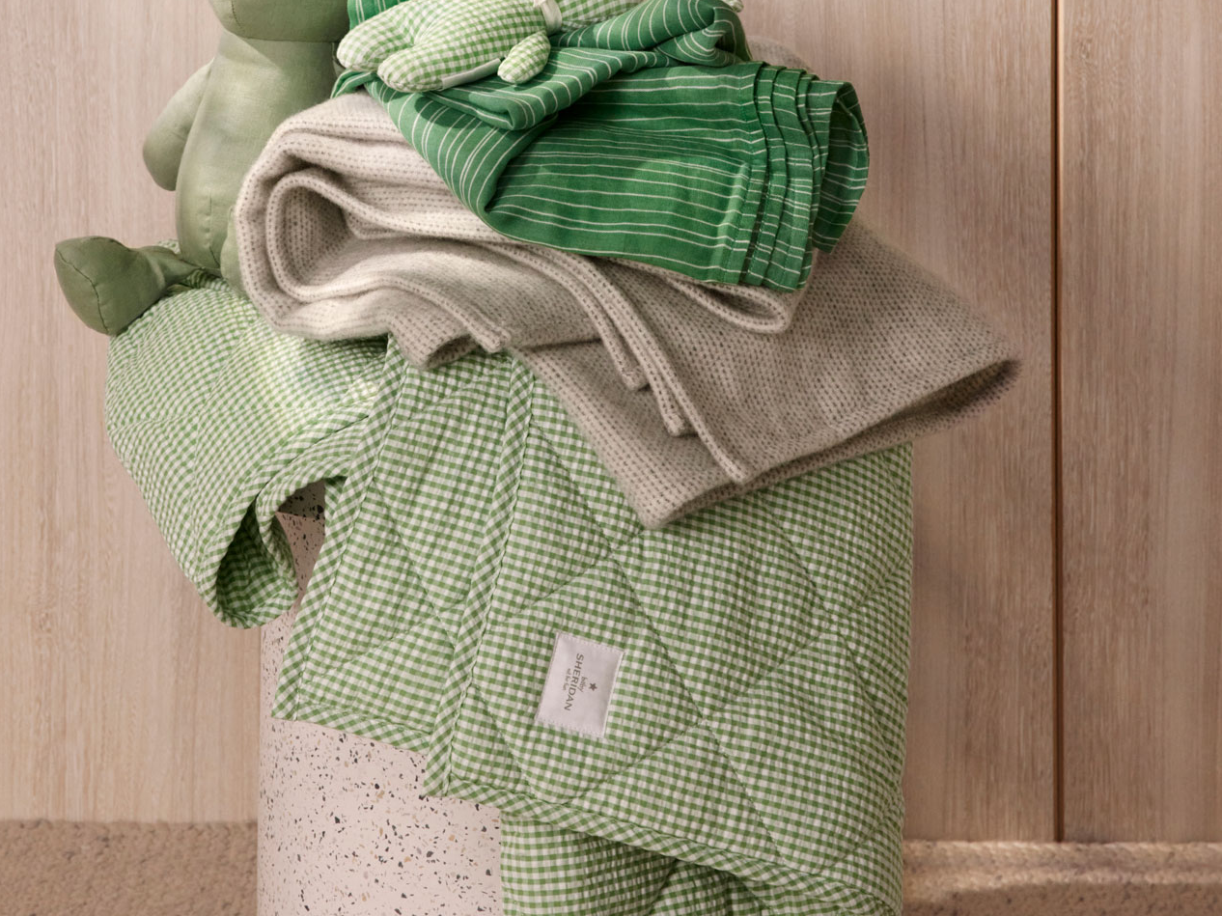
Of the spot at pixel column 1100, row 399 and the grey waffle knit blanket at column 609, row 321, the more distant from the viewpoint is the spot at pixel column 1100, row 399.
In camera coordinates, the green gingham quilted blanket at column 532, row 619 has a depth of 1.58 meters.
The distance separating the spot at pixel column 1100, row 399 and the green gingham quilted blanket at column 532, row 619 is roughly 0.77 meters.
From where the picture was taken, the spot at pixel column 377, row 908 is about 1.72 meters away.
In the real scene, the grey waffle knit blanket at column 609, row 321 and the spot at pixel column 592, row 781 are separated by 0.27 meters, point to point.
